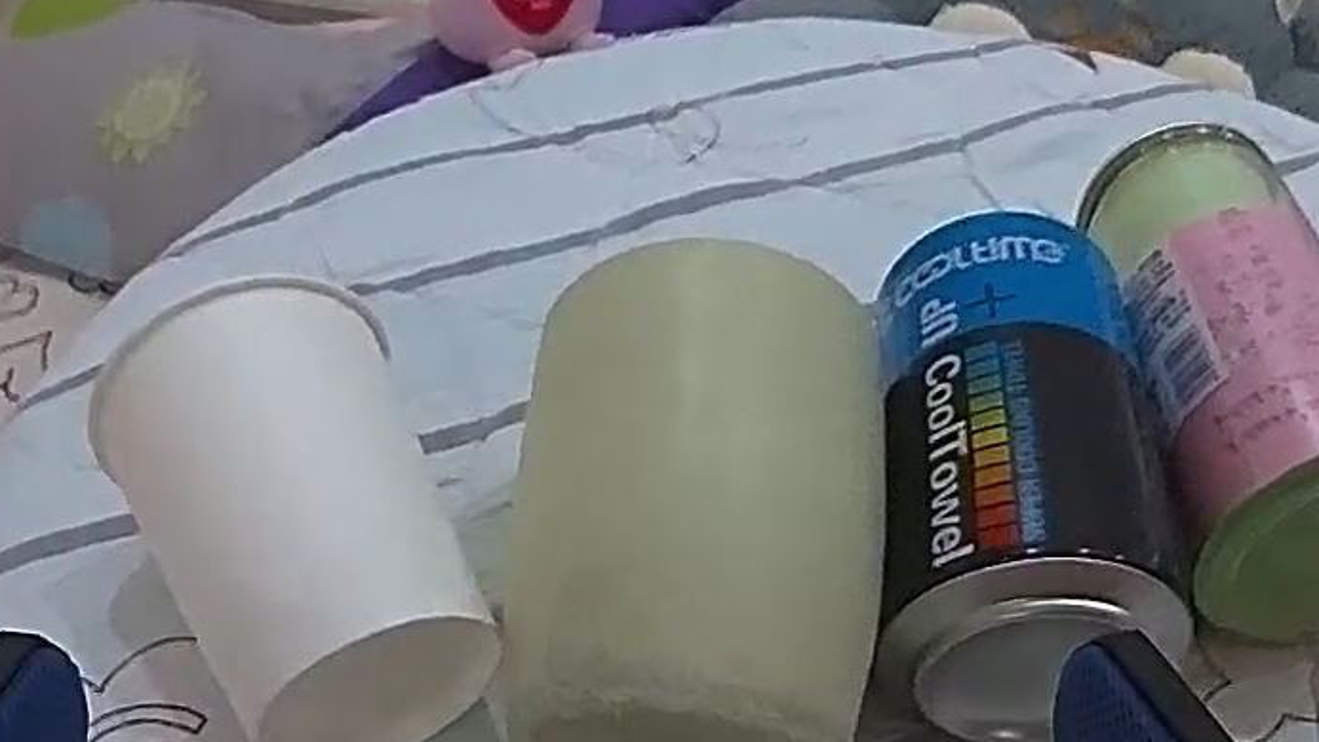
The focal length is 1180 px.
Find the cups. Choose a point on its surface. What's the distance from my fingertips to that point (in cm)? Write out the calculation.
Where the fingertips would meet: at (559, 607), depth ≈ 13.1 cm
Cups: at (295, 520), depth ≈ 21.1 cm
Ahead = object depth - fingertip depth = 21.1 - 13.1 = 8.0 cm
Right of the fingertips ≈ -4.9 cm
Down from the fingertips ≈ 0.6 cm
Total distance = √(ahead² + right² + down²) = √(8.0² + (-4.9)² + 0.6²) = 9.4 cm
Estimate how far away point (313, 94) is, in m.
1.023
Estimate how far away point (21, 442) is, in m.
0.303
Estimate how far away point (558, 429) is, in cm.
22.3
